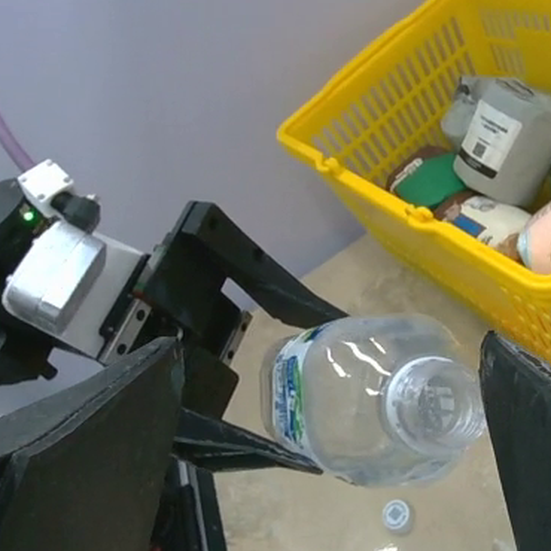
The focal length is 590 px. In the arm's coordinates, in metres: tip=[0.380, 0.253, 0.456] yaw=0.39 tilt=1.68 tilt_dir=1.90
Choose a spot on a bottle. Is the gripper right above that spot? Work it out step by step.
Bottle: at (371, 398)
Where the gripper would land: (425, 457)
Offset right in the image ≈ -0.015 m
Offset up in the image ≈ 0.024 m
Image right, in the arm's axes = (cos(yaw), sin(yaw)) = (cos(0.39), sin(0.39)) = (0.925, 0.380)
Image up, in the arm's axes = (-sin(yaw), cos(yaw)) = (-0.380, 0.925)
Move = offset right * image right + offset up * image up = -0.015 * (0.925, 0.380) + 0.024 * (-0.380, 0.925) = (-0.023, 0.017) m
New position = tip + move = (0.380, 0.253) + (-0.023, 0.017) = (0.357, 0.270) m
Length of the move = sqrt((-0.023)^2 + 0.017^2) = 0.029 m
Lined up (within 0.02 m)? 0.029 >= 0.02, so no
